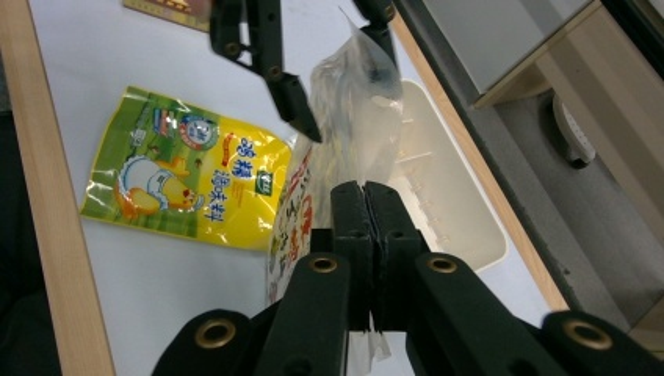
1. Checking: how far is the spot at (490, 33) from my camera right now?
approximately 1431 millimetres
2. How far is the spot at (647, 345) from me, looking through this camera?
approximately 1226 millimetres
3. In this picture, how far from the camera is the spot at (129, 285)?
approximately 302 millimetres
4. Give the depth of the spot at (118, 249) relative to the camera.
approximately 310 millimetres
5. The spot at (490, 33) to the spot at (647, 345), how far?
approximately 1327 millimetres
